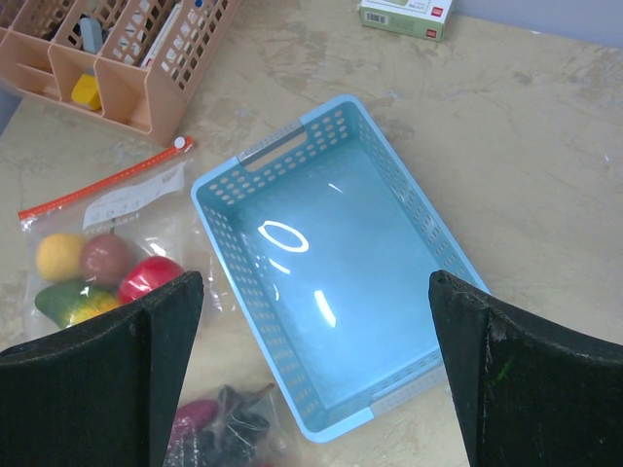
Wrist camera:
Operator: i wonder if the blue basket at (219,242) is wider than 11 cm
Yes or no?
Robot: Yes
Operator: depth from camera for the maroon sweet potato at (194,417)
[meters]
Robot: It's 0.428 m away.
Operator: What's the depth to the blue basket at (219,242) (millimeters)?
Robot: Close to 413 mm.
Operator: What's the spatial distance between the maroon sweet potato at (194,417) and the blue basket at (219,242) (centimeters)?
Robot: It's about 20.1 cm.
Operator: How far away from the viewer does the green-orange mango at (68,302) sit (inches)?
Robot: It's about 17.6 in away.
